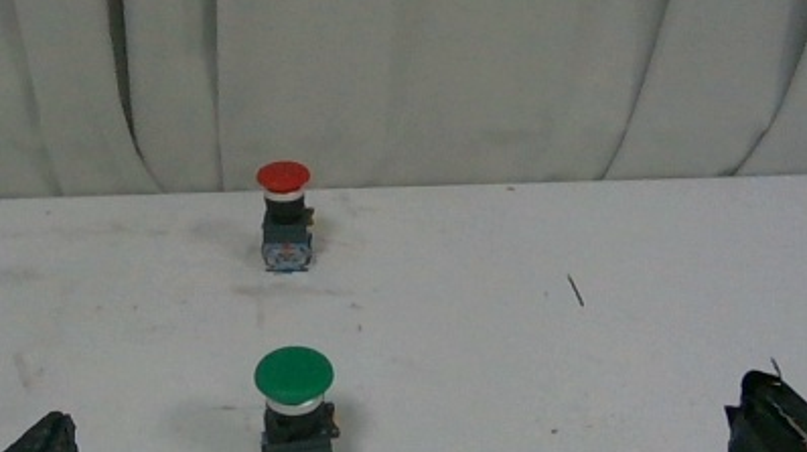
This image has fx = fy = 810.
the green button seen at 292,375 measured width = 3.8 centimeters
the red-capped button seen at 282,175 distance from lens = 58.4 centimeters
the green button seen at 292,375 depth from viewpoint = 39.3 centimeters
